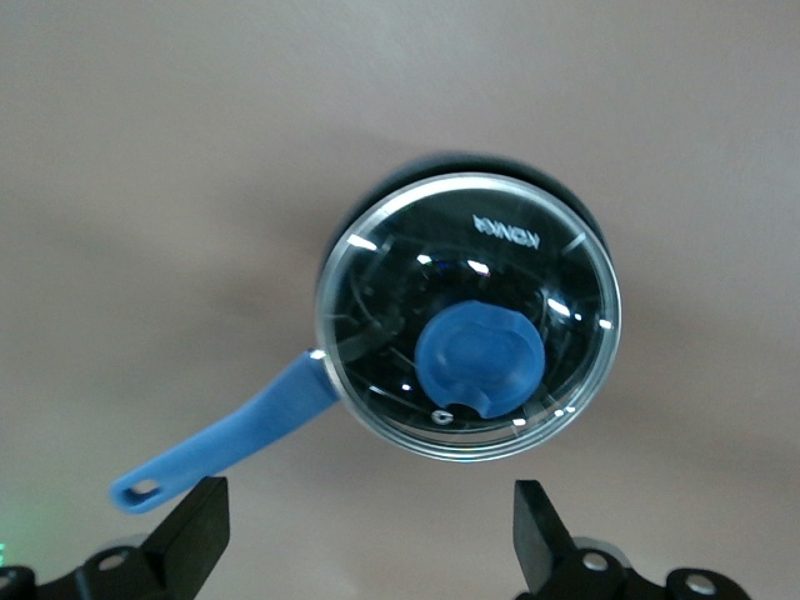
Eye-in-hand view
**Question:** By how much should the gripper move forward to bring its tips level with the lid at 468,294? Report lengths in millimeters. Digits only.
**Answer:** 88

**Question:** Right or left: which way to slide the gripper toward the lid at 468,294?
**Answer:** right

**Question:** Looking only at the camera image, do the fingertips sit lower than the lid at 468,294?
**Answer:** yes

